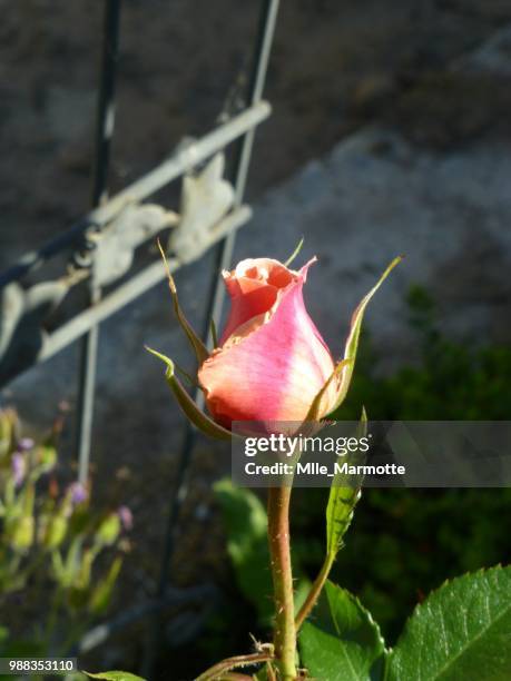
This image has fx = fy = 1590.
[request] Find the depth of point (286, 401). Round it.
[reply] 39 centimeters
[request] Find the depth of the metal rod at (133, 290). Round it.
[reply] 85 centimeters
[request] Find the depth of point (242, 348). Round it.
[reply] 39 centimeters
[request] Find the depth of the rose sepal at (355, 336). Round it.
[reply] 42 centimeters
